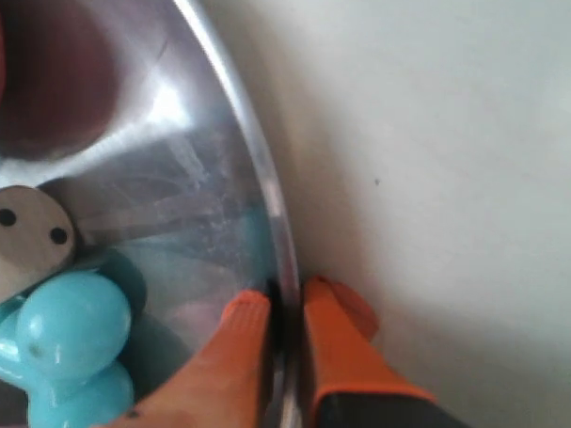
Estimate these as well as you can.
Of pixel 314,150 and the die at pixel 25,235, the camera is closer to pixel 314,150.
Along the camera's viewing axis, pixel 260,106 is 11.0 cm out.
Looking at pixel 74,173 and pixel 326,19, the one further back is pixel 74,173.
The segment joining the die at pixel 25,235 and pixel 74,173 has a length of 2.1 cm.
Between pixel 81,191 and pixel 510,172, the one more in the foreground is pixel 510,172.
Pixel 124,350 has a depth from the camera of 14.4 cm.
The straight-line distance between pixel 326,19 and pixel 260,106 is 2.5 cm.
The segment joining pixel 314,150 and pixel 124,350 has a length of 8.8 cm.
